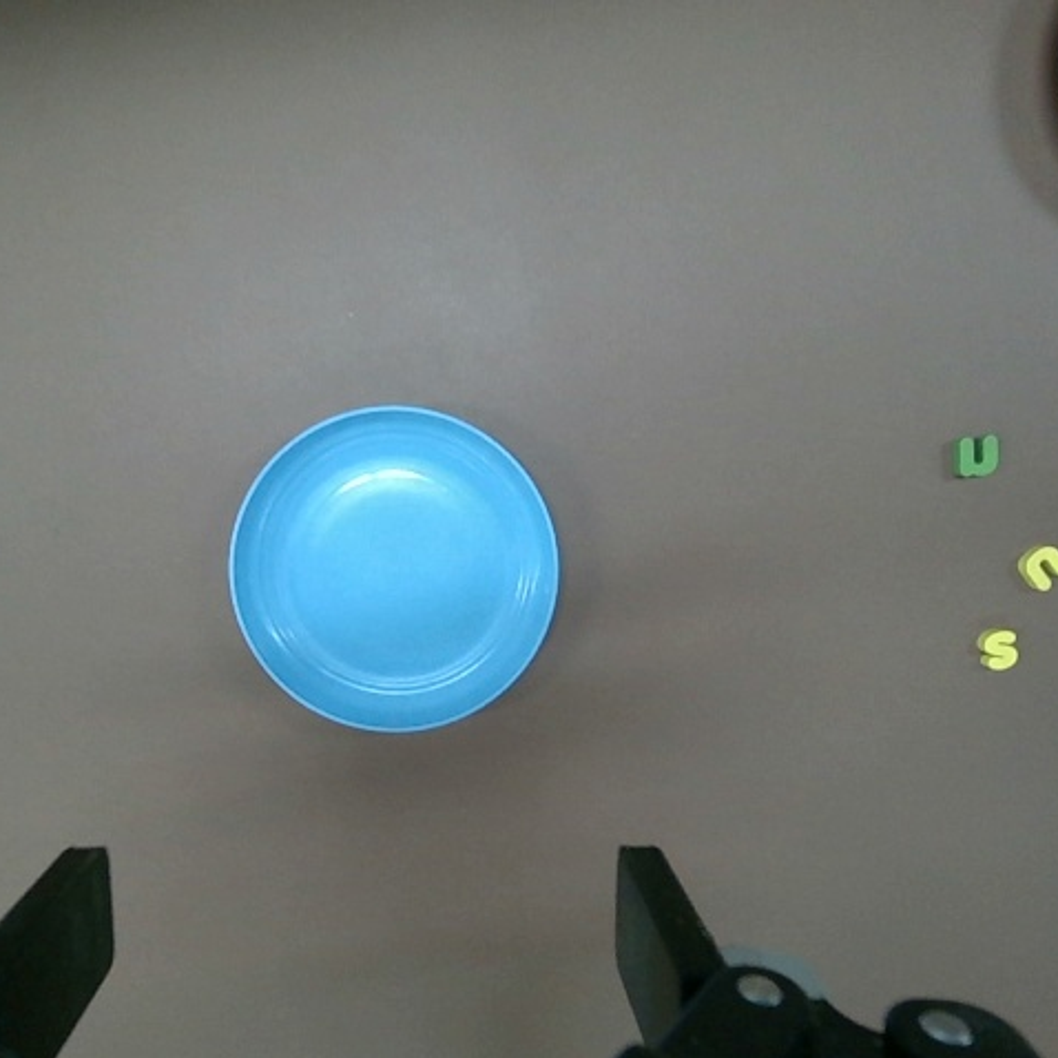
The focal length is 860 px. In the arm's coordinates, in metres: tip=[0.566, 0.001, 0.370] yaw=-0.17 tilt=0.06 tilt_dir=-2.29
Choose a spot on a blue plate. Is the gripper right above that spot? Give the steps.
Blue plate: at (392, 574)
Spot straight below the gripper: (424, 557)
Offset right in the picture: about -0.019 m
Offset up in the picture: about -0.009 m
Picture right, in the arm's axes = (cos(yaw), sin(yaw)) = (cos(-0.17), sin(-0.17)) = (0.986, -0.169)
Picture up, in the arm's axes = (-sin(yaw), cos(yaw)) = (0.169, 0.986)
Move = offset right * picture right + offset up * picture up = -0.019 * (0.986, -0.169) + (-0.009) * (0.169, 0.986) = (-0.020, -0.006) m
Target = tip + move = (0.566, 0.001) + (-0.020, -0.006) = (0.546, -0.005) m
Distance to move = sqrt((-0.020)^2 + (-0.006)^2) = 0.021 m
Lined up (within 0.02 m)? 0.021 >= 0.02, so no
